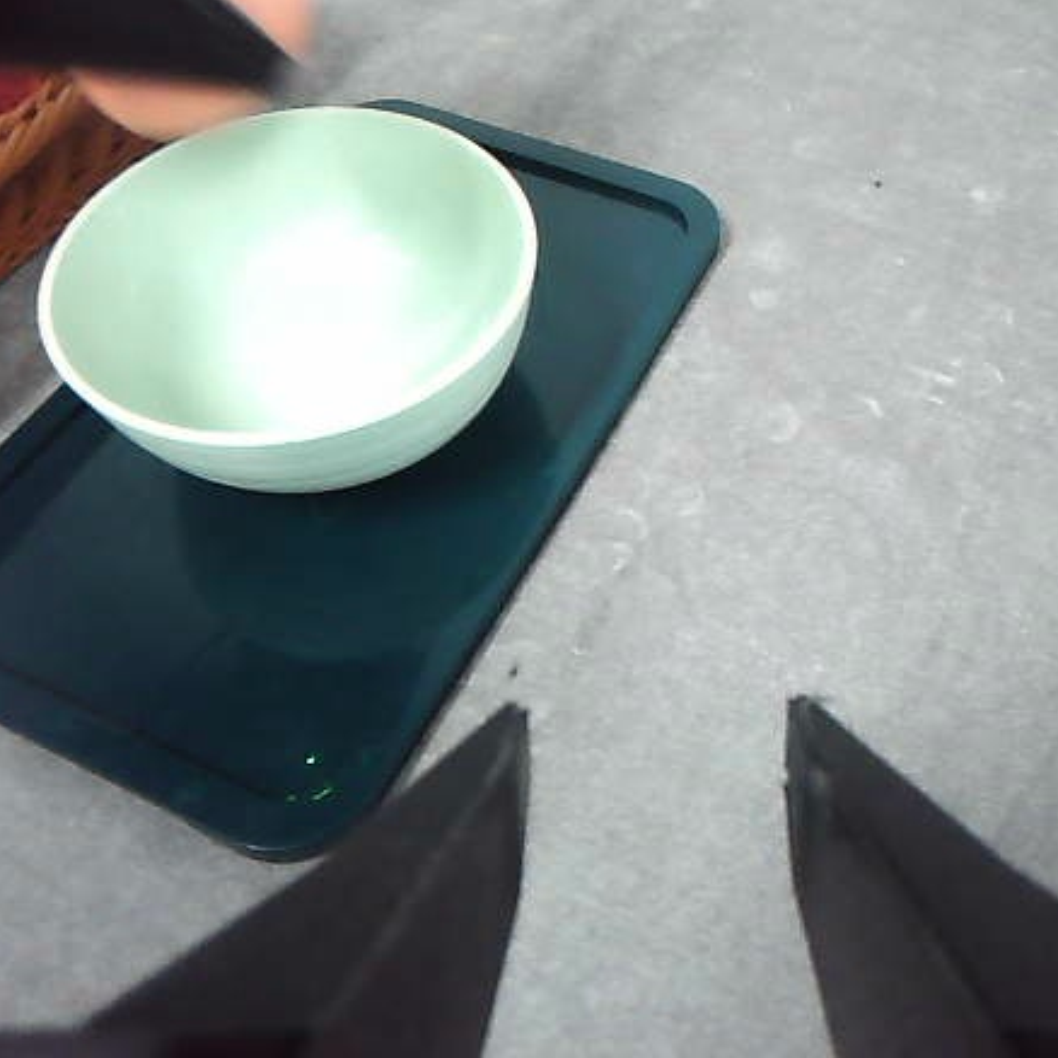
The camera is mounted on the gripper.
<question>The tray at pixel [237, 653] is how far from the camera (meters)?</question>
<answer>0.297 m</answer>
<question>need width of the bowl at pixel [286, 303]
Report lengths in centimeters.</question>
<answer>12.6 cm</answer>
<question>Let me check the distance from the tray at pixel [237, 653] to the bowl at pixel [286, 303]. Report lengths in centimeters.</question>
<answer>11.6 cm</answer>
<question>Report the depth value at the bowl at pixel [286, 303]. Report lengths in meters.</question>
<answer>0.351 m</answer>
